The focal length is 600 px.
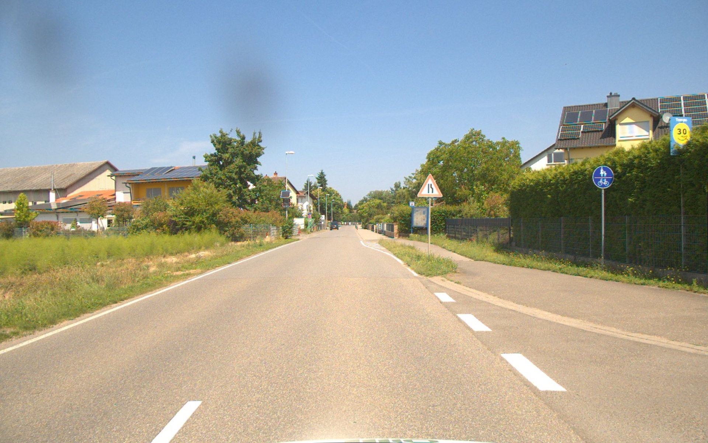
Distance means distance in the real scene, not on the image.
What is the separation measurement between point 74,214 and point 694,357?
66877 millimetres

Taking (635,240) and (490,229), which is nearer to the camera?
(635,240)

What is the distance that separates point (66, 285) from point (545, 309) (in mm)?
10482

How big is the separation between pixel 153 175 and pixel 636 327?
64781 millimetres

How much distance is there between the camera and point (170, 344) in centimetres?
760

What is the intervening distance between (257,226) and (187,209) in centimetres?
587

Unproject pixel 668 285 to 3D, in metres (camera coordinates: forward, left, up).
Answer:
(13.17, -6.83, -1.44)

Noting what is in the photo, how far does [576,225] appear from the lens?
20.0 meters

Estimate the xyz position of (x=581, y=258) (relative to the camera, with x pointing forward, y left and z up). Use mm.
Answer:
(19566, -7295, -1258)

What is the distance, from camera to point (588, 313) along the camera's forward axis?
32.6ft

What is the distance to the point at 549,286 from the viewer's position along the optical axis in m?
13.7

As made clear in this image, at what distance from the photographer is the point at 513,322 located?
9.14 meters

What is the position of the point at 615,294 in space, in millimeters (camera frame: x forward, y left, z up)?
(12275, -5271, -1492)

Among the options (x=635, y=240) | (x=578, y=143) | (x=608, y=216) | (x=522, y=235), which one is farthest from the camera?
(x=578, y=143)

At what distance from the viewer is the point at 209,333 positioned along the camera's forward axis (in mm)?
8288

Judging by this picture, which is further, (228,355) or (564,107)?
(564,107)

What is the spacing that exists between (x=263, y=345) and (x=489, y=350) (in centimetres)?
275

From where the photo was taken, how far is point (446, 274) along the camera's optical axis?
16717 millimetres

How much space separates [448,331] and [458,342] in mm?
721

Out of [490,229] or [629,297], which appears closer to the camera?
[629,297]

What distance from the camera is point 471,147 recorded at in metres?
54.8

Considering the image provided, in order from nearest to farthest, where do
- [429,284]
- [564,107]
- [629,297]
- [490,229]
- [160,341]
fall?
[160,341] → [629,297] → [429,284] → [490,229] → [564,107]

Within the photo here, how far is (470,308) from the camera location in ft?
34.8
